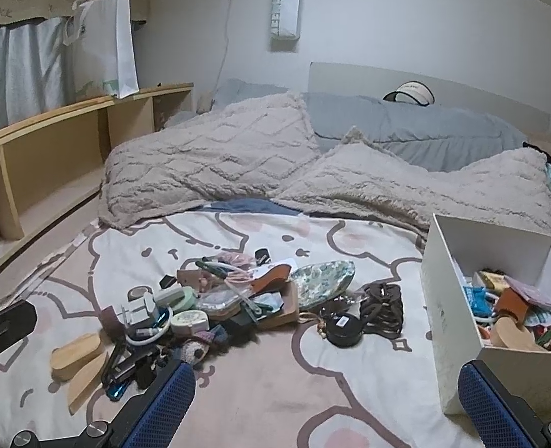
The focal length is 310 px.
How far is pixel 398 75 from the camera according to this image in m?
1.16

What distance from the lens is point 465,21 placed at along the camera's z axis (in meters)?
0.97

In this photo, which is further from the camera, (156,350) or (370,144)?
(370,144)

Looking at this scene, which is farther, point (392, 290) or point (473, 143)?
point (473, 143)

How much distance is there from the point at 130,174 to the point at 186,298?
455 millimetres

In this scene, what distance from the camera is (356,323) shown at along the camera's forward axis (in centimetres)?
38.7

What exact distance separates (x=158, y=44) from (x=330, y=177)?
126.0cm

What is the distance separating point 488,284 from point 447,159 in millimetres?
645

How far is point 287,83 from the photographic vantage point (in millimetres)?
1308

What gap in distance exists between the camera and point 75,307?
43.0 centimetres

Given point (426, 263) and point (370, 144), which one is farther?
point (370, 144)

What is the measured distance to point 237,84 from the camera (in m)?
1.11

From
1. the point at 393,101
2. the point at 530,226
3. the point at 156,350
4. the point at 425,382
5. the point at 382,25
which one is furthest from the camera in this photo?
the point at 382,25

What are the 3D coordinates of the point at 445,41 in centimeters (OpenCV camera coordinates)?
(68.1, -84.0, 104.5)

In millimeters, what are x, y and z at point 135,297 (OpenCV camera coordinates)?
(-220, 103, 437)

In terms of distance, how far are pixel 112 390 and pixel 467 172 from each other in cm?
92.2

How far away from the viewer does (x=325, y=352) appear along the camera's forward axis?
1.190 ft

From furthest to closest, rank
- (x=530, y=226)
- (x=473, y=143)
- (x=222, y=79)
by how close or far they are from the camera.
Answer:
(x=222, y=79) > (x=473, y=143) > (x=530, y=226)

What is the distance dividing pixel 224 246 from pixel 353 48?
1.07 m

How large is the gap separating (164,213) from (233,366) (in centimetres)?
48.4

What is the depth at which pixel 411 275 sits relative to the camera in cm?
50.6

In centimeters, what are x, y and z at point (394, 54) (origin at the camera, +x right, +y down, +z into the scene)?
(47.0, -75.7, 113.8)

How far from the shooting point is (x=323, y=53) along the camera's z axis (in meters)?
1.22
